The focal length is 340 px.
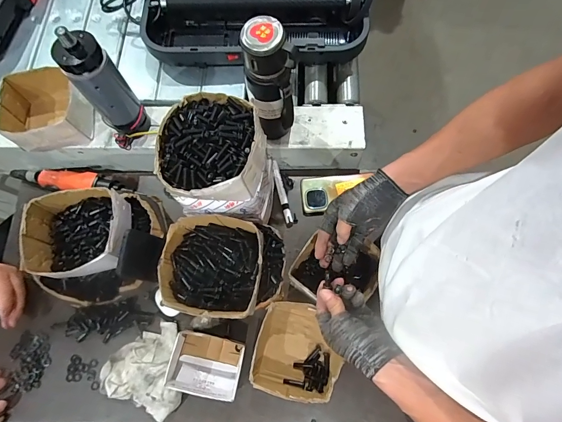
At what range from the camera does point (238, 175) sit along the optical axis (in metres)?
0.464

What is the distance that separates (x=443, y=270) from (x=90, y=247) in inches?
21.70

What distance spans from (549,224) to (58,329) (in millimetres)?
787

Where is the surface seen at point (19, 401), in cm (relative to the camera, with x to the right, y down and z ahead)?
(-47.4, 34.6, 62.3)

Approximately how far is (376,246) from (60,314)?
24.44 inches

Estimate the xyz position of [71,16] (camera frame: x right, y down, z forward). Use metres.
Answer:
(-0.493, -0.458, 0.800)

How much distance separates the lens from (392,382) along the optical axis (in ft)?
1.394

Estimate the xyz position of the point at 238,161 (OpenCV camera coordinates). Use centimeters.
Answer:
(-5.8, -6.8, 46.3)

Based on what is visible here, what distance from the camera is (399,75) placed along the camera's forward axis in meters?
1.571

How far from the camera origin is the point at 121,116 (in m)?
0.637

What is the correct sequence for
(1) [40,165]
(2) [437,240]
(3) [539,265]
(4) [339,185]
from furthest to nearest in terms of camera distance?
(1) [40,165] > (4) [339,185] > (2) [437,240] > (3) [539,265]

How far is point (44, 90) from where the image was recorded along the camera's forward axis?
2.339 feet

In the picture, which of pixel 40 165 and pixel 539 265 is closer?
pixel 539 265

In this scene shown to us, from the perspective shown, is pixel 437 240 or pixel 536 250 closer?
pixel 536 250

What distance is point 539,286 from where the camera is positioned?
25.6 cm

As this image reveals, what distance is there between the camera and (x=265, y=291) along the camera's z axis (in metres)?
0.605

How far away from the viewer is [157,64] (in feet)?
2.460

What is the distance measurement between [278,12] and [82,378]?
2.725ft

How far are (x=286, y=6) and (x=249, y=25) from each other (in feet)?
0.991

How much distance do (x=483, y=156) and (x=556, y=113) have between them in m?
0.085

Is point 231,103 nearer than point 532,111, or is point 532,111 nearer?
point 532,111

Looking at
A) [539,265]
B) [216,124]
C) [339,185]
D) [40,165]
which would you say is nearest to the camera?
[539,265]

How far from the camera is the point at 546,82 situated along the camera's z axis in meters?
0.368
